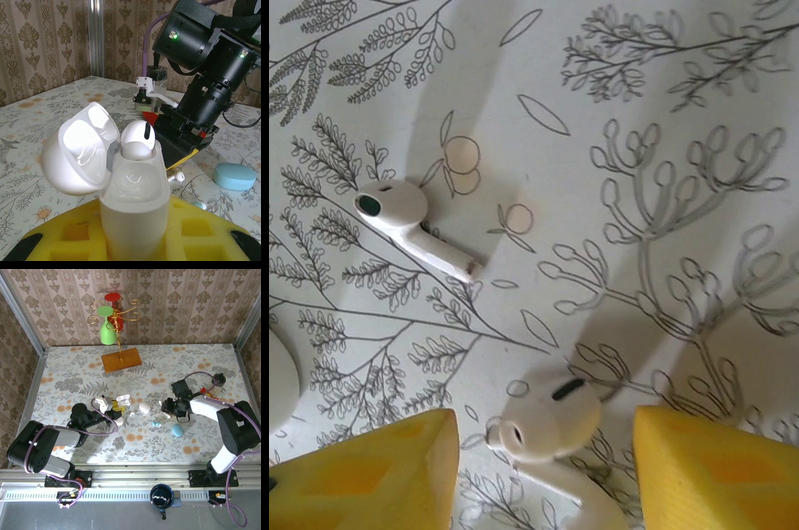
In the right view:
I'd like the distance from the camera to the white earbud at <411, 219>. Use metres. The camera is 0.097 m from the white earbud at <411, 219>.
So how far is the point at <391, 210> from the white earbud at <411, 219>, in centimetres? It's about 0.5 cm.
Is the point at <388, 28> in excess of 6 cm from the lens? Yes
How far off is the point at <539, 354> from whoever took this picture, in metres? About 0.102 m.
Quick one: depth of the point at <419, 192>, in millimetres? That's 102 mm.
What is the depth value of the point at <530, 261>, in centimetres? 9.9 cm from the camera.
